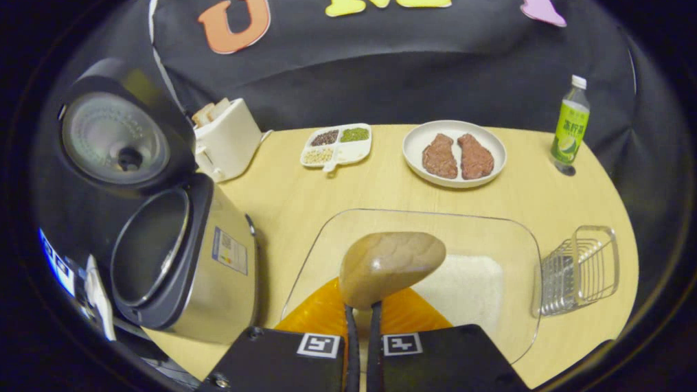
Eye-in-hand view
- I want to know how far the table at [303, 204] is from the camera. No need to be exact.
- 16 inches.
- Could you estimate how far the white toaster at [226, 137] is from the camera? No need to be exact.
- 17 inches.
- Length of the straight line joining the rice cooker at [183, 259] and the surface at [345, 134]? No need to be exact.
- 19 inches.
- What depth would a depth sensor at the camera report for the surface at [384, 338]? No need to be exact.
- 3 inches.
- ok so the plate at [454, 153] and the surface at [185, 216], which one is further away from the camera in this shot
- The plate at [454, 153].
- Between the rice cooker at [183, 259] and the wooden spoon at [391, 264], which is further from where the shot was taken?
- The rice cooker.
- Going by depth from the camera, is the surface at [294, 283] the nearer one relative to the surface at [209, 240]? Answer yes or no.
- No.
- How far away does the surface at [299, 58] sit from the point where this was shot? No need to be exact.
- 21 inches.
